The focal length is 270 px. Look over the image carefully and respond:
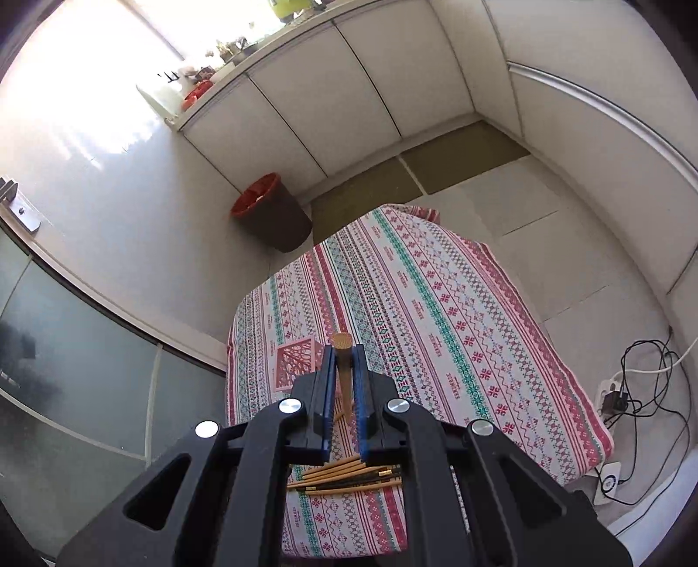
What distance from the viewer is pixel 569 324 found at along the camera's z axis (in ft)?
1.490

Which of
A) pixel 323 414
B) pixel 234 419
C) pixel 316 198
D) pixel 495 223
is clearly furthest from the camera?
pixel 316 198

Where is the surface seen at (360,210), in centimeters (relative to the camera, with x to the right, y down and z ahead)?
(6.6, -31.3, 104.9)

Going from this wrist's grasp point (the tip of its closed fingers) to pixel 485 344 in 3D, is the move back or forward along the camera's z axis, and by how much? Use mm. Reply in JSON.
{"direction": "forward", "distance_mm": 201}

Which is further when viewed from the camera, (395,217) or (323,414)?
(395,217)

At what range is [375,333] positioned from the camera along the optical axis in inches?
17.12

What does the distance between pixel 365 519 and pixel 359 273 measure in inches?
16.92

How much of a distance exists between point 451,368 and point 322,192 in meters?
1.091

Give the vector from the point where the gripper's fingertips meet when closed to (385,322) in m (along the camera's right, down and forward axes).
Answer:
(0.066, 0.019, 0.306)

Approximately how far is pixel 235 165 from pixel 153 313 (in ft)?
2.743

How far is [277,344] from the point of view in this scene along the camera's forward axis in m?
0.537

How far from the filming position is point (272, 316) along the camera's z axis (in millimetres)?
586

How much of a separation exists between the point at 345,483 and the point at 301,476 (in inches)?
3.29

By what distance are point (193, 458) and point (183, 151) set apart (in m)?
1.180

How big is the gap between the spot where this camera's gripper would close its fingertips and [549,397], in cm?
29.7

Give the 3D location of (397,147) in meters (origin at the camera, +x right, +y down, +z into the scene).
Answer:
(0.237, -0.634, 1.078)

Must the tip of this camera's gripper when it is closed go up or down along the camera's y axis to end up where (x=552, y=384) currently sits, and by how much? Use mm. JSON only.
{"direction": "down", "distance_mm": 86}

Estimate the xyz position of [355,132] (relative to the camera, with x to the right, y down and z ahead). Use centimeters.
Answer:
(4.8, -65.7, 100.2)

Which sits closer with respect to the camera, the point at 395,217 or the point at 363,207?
the point at 395,217

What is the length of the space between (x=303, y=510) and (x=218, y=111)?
4.145 feet

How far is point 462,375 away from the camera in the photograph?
0.326 m

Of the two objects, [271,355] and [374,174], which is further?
[374,174]

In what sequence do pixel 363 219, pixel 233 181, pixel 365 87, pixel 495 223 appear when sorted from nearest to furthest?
pixel 363 219
pixel 495 223
pixel 365 87
pixel 233 181

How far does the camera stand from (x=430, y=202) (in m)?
0.879

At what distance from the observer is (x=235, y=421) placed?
47.9 cm

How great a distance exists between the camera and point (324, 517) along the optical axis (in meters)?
0.296

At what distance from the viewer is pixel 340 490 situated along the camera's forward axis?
0.310 m
